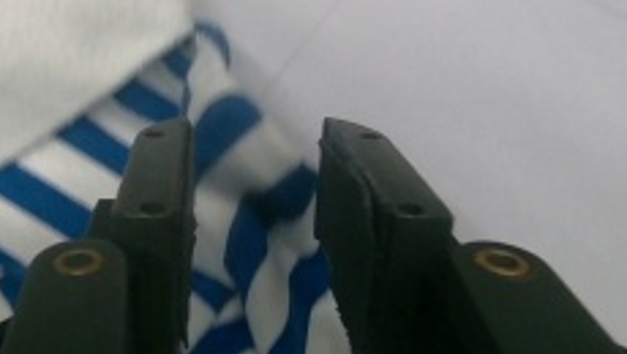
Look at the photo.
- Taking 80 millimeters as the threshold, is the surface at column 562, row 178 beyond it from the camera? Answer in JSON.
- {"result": true}
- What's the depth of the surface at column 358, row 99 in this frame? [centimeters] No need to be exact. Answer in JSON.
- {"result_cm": 15}
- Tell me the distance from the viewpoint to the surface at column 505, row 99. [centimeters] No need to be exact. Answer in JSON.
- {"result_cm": 16}
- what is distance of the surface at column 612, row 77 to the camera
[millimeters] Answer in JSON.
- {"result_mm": 164}
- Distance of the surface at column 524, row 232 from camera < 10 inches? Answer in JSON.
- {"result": true}
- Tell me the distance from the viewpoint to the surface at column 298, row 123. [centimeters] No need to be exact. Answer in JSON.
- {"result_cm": 15}
